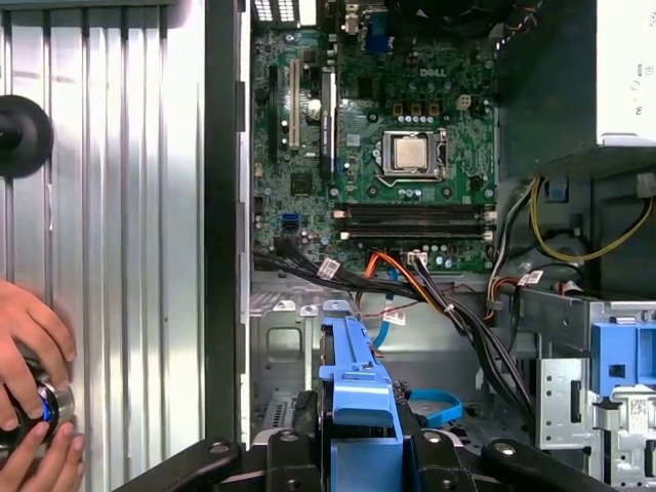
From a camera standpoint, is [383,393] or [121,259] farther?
[121,259]

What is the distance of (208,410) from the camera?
250 mm

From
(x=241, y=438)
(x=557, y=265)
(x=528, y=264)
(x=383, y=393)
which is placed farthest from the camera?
(x=528, y=264)

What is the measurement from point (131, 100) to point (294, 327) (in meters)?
0.290

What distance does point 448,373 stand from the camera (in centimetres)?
42.7

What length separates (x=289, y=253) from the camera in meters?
0.357

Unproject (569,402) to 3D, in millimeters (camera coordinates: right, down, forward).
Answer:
(161, 100, 267)

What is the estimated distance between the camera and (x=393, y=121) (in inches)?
16.00

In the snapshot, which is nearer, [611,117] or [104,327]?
[611,117]

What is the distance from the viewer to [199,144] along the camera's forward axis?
0.421 m

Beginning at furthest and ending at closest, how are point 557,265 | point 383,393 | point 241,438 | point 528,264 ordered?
point 528,264, point 557,265, point 241,438, point 383,393

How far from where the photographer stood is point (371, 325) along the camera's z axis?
1.228ft

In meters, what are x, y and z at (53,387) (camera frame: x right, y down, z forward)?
(-0.278, 0.139, 0.409)

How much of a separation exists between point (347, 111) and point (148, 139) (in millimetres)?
209

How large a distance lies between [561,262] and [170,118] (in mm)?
422

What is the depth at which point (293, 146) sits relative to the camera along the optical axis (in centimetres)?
39.6

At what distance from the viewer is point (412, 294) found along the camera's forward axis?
0.360 m

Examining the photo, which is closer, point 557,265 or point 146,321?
point 557,265

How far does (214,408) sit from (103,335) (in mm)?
239

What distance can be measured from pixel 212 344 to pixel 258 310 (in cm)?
4.3

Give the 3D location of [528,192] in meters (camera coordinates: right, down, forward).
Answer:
(0.200, -0.059, 0.401)

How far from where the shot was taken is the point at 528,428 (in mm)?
296

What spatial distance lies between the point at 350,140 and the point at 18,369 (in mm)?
376
